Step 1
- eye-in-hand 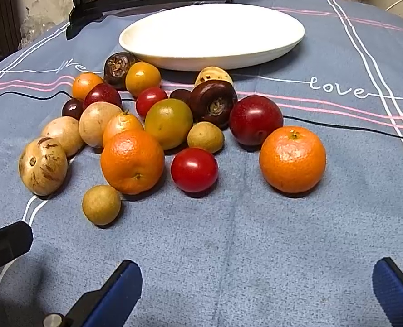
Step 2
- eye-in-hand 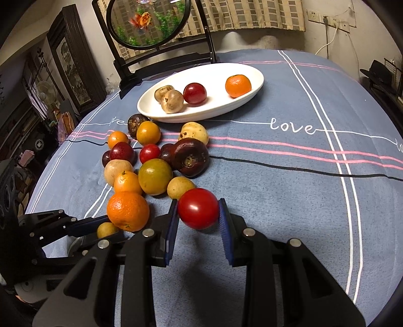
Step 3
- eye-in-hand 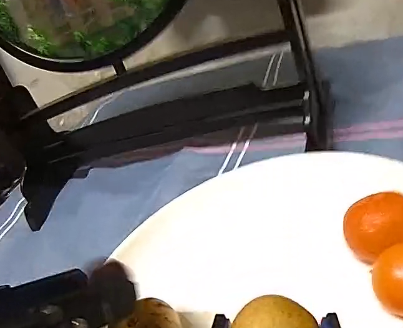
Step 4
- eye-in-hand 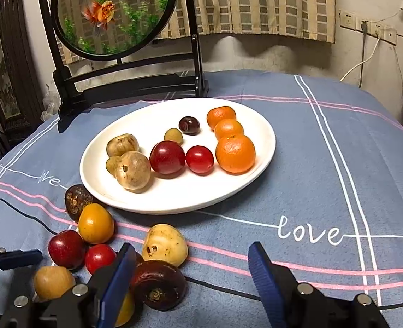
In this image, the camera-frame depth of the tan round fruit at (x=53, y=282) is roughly 12.8 cm.
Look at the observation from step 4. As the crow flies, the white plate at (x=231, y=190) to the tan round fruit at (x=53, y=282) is 17.6 cm.
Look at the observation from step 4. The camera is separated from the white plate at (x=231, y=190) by 18.7 cm.
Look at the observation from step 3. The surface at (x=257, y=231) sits 25.1 cm from the camera.
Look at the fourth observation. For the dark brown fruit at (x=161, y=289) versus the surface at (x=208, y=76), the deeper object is the surface at (x=208, y=76).
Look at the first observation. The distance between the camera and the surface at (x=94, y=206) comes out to 16.9 cm.
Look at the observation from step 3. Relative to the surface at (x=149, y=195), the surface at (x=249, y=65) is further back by 15.5 cm.
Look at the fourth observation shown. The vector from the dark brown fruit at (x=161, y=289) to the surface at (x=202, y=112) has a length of 28.7 cm.
